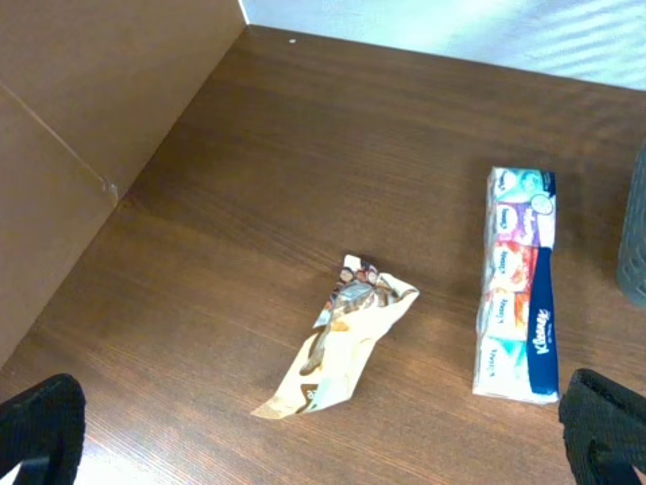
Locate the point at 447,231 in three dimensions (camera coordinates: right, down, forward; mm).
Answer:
(162, -15, 560)

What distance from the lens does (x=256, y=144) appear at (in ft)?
2.26

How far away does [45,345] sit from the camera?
0.59m

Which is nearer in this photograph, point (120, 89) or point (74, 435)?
point (74, 435)

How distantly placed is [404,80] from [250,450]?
0.57 metres

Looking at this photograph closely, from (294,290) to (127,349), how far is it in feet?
0.74

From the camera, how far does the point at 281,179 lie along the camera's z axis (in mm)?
648

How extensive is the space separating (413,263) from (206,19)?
0.54 metres

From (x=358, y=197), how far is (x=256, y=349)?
0.800ft

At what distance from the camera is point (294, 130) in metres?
0.69

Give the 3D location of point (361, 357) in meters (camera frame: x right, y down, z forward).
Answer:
(0.044, 0.129, 0.488)

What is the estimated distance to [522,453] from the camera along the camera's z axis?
43.1cm

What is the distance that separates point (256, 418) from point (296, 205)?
28.3 centimetres

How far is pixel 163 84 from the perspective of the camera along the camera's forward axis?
2.279 ft

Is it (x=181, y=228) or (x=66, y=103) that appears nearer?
(x=66, y=103)

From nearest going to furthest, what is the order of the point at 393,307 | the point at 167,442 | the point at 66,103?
the point at 393,307, the point at 167,442, the point at 66,103

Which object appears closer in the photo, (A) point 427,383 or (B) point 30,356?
(A) point 427,383

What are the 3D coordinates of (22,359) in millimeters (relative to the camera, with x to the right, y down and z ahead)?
(-394, 153, 589)

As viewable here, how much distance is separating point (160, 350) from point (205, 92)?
447 mm

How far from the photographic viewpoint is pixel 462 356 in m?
0.49

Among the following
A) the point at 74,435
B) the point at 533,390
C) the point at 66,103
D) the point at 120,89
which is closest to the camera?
the point at 74,435

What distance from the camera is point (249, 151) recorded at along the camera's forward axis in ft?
2.25

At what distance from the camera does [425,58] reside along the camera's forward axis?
0.71 m
